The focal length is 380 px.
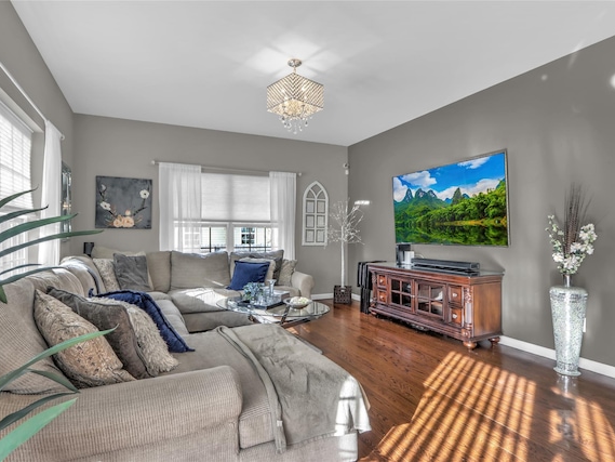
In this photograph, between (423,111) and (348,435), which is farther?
(423,111)

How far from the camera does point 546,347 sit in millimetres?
3442

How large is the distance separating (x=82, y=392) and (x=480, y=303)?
347cm

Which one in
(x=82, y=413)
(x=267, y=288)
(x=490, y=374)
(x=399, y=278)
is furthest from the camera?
(x=399, y=278)

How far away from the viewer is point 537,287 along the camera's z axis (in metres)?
3.53

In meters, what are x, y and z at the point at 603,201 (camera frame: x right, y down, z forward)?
(2.44, -0.24, 3.02)

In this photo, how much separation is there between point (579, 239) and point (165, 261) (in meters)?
4.49

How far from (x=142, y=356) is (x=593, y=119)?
3760mm

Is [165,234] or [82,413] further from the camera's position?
[165,234]

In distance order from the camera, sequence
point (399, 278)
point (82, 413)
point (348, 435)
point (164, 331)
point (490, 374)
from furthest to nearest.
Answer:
1. point (399, 278)
2. point (490, 374)
3. point (164, 331)
4. point (348, 435)
5. point (82, 413)

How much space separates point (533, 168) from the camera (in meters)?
3.58

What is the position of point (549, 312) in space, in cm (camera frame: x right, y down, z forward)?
(225, 75, 343)

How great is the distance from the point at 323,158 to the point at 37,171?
162 inches

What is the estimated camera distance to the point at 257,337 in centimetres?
240

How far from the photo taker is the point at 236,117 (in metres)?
5.09

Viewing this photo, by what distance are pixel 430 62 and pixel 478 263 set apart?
208 cm

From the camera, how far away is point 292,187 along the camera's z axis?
614cm

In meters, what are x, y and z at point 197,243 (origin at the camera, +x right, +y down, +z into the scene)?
(-1.60, 0.19, 5.54)

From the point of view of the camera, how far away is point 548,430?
2153mm

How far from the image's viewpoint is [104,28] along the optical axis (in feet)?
9.67

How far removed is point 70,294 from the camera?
179 cm

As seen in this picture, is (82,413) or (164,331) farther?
(164,331)

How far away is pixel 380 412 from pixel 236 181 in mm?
4299
